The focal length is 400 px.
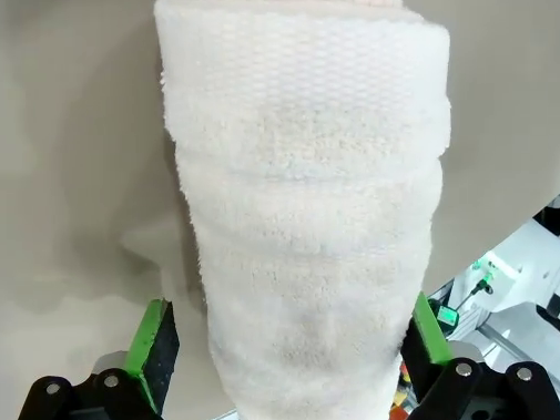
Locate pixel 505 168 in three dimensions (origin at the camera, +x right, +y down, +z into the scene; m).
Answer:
(0.165, -0.029, 0.262)

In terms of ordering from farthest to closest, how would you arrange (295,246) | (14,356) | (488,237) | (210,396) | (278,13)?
(488,237), (210,396), (14,356), (295,246), (278,13)

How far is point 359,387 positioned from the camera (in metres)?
0.124

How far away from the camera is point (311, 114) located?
0.073 m

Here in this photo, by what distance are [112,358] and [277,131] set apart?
0.081 m

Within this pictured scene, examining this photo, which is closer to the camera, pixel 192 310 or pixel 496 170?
pixel 192 310

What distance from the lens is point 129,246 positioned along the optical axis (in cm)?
13.9

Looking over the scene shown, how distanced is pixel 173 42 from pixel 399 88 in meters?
0.047

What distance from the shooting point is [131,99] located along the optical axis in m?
0.116

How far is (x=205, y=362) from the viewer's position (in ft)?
0.620

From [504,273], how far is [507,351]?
0.382 metres

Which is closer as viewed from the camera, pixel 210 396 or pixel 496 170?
pixel 210 396

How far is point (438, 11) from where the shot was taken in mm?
162

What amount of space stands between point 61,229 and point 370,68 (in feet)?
0.360

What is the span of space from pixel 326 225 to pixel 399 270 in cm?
2.7

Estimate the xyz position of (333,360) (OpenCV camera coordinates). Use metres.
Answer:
(0.015, 0.042, 0.106)

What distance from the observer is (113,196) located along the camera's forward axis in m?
0.127

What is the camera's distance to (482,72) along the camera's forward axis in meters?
0.199

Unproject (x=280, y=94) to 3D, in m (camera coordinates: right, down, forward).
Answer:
(0.000, -0.021, 0.071)

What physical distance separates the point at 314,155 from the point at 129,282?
0.102 meters

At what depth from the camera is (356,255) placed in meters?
0.090

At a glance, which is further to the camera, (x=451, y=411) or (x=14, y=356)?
(x=14, y=356)

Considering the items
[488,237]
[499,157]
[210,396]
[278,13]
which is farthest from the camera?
[488,237]
